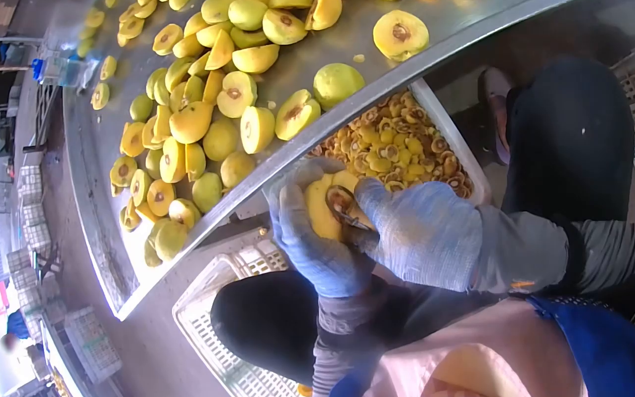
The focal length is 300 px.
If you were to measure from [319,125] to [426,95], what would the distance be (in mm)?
217

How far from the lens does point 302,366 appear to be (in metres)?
0.37

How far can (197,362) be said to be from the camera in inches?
47.58

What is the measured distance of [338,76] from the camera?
0.35 metres

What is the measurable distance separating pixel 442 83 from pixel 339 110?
0.47 metres

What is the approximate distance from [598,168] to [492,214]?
121 millimetres

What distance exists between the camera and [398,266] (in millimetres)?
238

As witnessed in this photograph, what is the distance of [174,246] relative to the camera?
17.04 inches

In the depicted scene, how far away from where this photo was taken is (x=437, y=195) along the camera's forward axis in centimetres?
24.1

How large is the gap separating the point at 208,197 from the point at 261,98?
17.4 cm

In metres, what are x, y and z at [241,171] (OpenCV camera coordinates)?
(-0.111, -0.040, 0.432)

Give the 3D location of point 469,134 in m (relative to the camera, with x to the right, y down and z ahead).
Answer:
(0.362, -0.166, 0.665)

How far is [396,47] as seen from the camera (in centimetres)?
30.9

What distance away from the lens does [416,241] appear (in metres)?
0.22

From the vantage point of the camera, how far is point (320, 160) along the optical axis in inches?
10.98

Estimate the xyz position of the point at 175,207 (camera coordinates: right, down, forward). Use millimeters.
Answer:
(-241, 9, 472)
